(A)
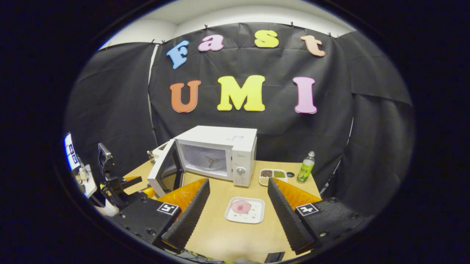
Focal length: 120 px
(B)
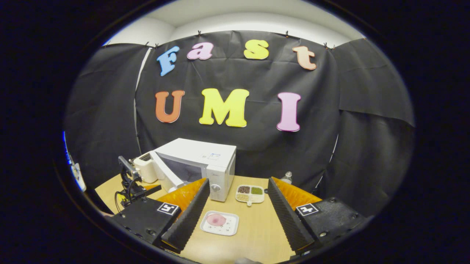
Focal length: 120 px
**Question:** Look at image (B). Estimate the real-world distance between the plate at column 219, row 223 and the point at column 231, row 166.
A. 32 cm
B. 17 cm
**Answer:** A

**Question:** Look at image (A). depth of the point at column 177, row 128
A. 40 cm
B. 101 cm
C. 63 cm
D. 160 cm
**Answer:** B

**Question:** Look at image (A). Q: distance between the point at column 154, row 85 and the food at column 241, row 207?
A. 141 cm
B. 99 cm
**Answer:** A

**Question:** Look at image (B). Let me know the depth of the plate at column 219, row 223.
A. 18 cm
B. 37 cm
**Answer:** B

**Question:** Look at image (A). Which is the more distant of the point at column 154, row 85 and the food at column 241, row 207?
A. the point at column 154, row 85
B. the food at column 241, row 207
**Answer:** A

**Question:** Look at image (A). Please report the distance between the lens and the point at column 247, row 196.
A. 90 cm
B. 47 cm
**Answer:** B

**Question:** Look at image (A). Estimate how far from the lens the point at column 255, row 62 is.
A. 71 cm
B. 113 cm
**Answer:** A

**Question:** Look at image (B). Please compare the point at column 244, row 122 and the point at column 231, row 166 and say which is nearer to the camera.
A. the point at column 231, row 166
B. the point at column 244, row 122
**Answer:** A

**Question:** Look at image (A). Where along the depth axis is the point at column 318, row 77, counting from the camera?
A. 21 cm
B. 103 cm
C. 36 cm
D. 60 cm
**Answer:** D

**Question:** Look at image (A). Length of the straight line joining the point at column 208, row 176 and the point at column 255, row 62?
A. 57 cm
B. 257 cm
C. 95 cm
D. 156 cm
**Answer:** C

